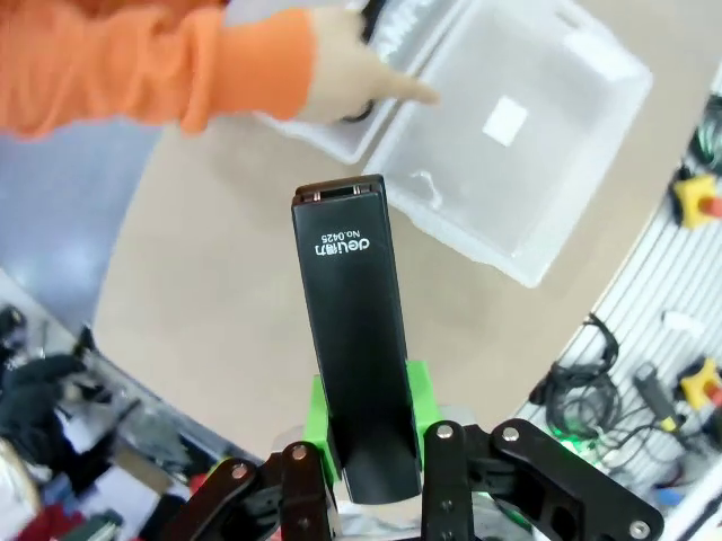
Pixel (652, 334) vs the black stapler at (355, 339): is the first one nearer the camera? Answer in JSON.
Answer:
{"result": false}
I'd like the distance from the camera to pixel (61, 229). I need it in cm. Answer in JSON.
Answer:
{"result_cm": 143.8}
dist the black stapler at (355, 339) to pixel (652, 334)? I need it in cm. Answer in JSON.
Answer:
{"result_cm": 72.9}
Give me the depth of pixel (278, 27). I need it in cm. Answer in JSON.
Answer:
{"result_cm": 21.5}
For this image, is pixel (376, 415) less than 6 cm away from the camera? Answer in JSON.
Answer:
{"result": false}
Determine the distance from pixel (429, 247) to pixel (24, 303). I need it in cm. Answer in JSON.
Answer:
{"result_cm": 208.5}
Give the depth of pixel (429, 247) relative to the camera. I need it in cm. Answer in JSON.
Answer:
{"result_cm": 47.5}
